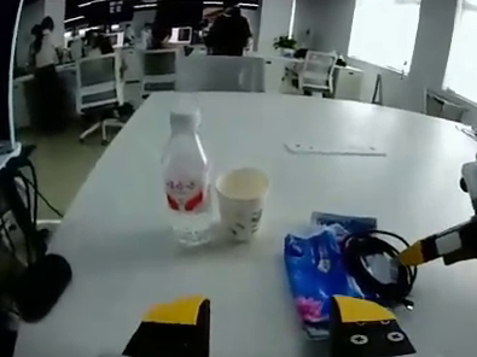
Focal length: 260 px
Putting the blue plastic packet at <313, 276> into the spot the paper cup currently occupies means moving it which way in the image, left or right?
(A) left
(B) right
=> (A)
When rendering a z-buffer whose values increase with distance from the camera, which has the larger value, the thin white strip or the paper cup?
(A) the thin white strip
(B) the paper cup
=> (A)
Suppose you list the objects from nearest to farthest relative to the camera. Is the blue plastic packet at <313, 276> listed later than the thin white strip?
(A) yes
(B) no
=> (B)
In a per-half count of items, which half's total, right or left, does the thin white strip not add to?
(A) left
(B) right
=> (A)
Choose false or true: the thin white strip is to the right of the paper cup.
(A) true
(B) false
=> (A)
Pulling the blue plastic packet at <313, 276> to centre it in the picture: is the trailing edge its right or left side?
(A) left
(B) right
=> (B)
